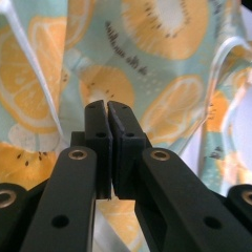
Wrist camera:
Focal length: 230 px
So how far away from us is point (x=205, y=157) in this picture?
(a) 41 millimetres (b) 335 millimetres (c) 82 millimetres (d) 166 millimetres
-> d
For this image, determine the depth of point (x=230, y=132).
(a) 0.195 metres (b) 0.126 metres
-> a
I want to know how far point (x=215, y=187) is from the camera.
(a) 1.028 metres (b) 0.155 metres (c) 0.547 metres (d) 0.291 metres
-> b
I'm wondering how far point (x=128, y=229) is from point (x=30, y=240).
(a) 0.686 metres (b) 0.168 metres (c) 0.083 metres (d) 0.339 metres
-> c
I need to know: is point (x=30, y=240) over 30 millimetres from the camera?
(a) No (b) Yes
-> b
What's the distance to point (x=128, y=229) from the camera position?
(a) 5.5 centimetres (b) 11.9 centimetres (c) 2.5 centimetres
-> b
